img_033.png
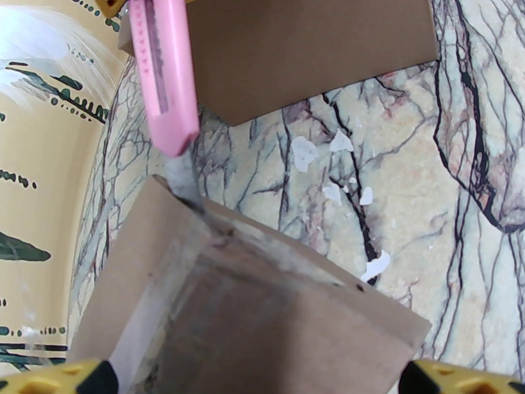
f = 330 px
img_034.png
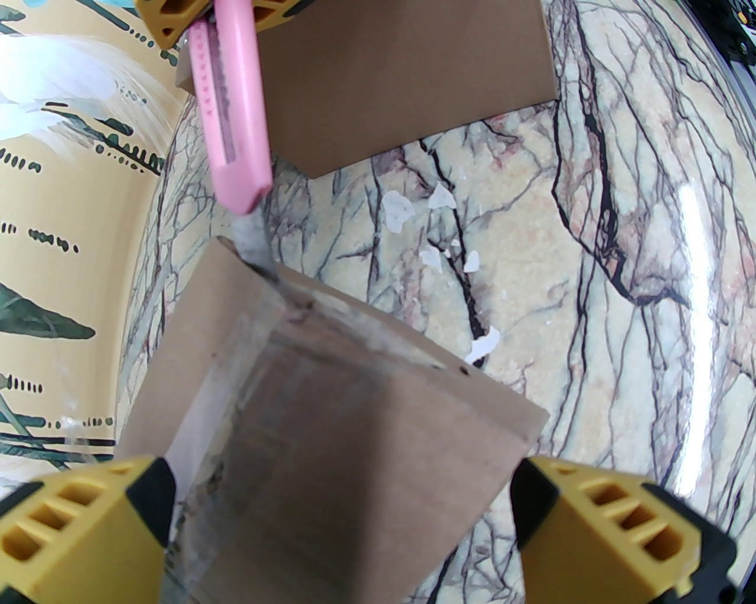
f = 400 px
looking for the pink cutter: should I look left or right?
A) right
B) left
B
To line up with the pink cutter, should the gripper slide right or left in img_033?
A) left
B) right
A
